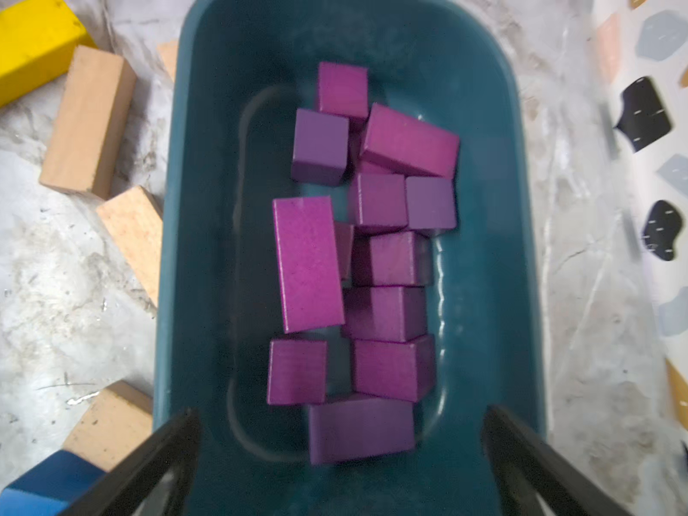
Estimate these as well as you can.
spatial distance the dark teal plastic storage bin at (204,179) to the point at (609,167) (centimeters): 31.9
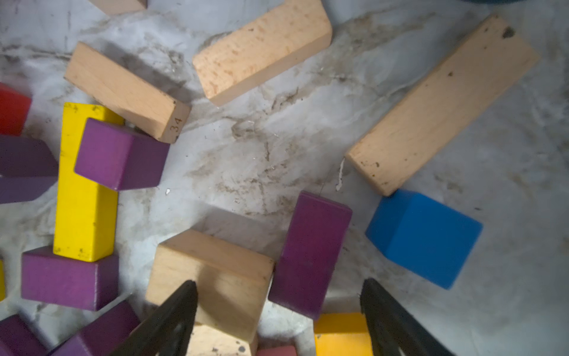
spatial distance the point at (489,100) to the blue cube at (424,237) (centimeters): 6.7
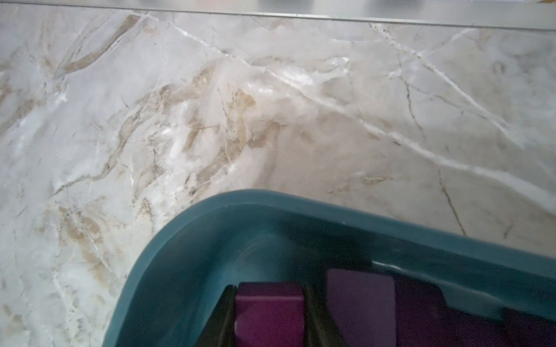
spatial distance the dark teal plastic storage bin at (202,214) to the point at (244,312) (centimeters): 4.0
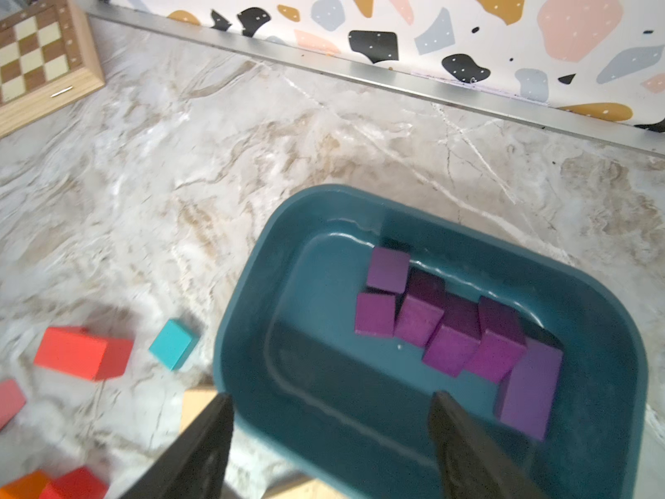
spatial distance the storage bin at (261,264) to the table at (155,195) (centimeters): 17.2
